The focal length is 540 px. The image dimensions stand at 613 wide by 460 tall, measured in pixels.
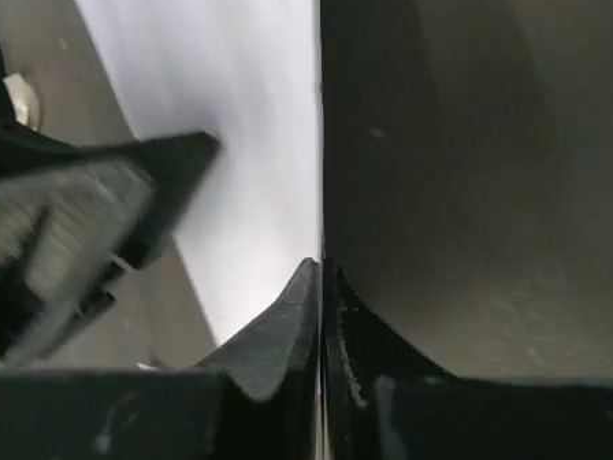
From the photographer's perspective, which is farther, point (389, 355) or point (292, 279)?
point (292, 279)

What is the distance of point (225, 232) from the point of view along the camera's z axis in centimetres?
24.6

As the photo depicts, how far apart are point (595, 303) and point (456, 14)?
8.0 centimetres

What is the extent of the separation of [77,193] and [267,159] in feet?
0.223

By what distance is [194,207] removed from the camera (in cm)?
26.2

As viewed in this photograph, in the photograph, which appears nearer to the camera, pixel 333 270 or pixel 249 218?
pixel 333 270

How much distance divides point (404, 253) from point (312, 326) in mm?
80

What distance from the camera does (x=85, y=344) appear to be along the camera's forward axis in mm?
466

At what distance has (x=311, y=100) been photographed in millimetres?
180

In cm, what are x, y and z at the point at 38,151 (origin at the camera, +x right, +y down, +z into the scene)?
(-11.7, -3.5, 23.9)

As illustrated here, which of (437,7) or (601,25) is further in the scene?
(437,7)

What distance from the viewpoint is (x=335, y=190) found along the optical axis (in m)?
0.184

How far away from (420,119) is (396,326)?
0.234 feet

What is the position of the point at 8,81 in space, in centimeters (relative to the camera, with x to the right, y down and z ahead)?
(-21.1, -10.6, 38.4)

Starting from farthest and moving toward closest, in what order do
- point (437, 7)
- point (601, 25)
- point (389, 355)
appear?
point (437, 7)
point (601, 25)
point (389, 355)

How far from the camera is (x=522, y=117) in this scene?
128 mm

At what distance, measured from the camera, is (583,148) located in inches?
4.71

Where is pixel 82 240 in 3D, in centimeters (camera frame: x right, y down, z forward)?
(-7.6, 0.3, 18.6)

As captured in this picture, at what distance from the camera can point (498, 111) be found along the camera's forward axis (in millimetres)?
132

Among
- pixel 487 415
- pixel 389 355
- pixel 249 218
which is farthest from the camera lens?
pixel 249 218

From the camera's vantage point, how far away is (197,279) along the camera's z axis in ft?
0.917

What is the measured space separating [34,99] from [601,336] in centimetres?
38.8

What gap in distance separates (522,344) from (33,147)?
0.707 feet
